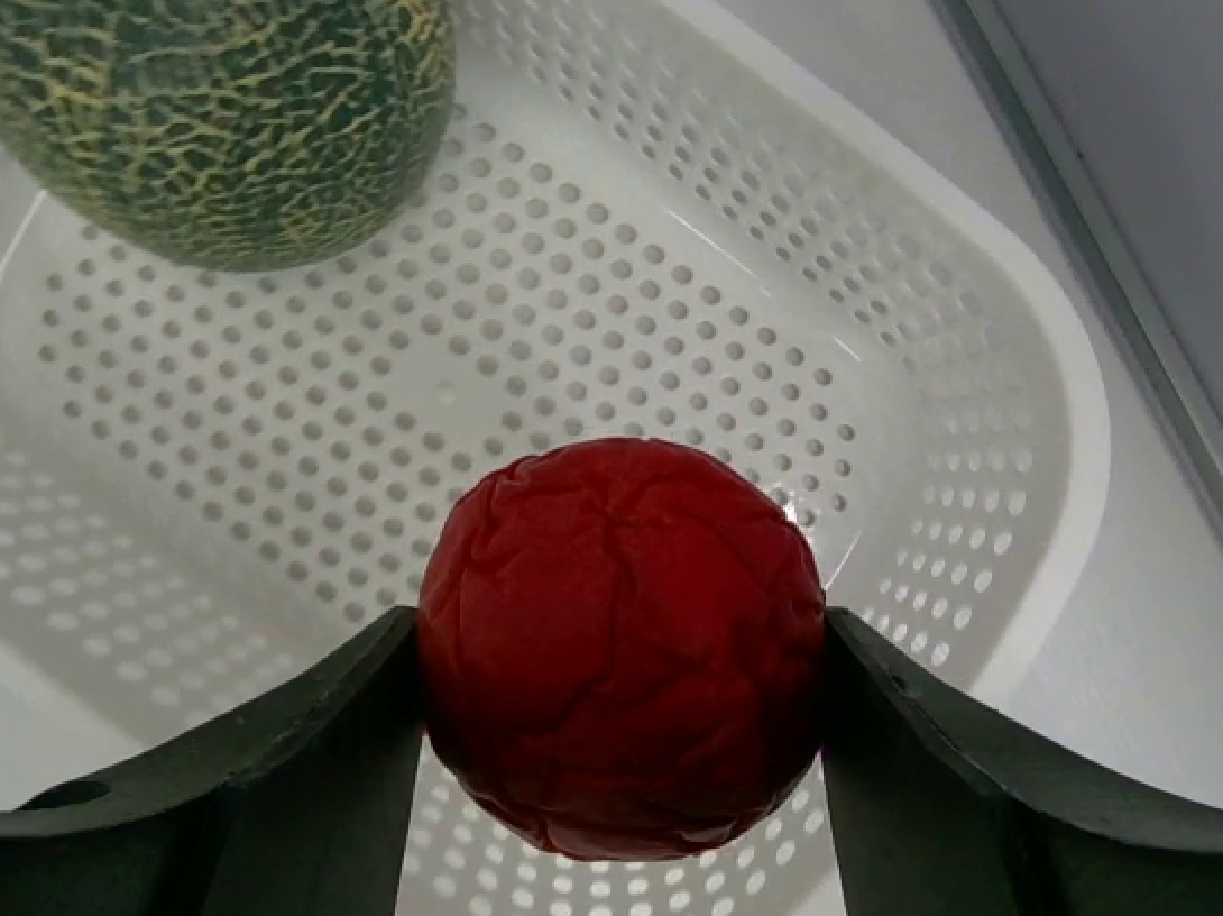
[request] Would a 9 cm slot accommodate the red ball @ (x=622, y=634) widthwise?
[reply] Yes.
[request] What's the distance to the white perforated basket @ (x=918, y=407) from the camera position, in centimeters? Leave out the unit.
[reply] 28.9
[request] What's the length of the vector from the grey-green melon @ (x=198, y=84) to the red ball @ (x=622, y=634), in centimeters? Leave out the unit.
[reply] 16.4
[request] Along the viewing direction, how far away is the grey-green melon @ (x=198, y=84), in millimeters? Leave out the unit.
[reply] 191
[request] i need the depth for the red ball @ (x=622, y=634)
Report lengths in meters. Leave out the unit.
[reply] 0.114
